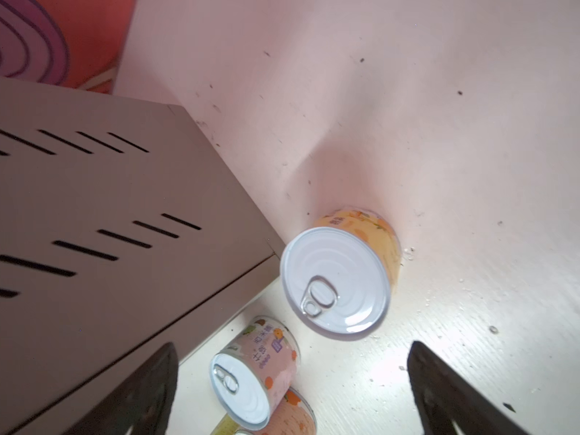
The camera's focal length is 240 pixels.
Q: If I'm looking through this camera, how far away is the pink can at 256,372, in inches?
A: Close to 8.5in.
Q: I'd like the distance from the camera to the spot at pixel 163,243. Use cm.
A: Looks like 16.2cm.
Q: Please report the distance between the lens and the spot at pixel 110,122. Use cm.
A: Roughly 19.4cm.
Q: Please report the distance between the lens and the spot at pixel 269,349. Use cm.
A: About 23.9cm from the camera.
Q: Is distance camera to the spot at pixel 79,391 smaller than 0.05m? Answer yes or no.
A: No
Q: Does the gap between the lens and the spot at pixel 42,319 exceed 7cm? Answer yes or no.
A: Yes
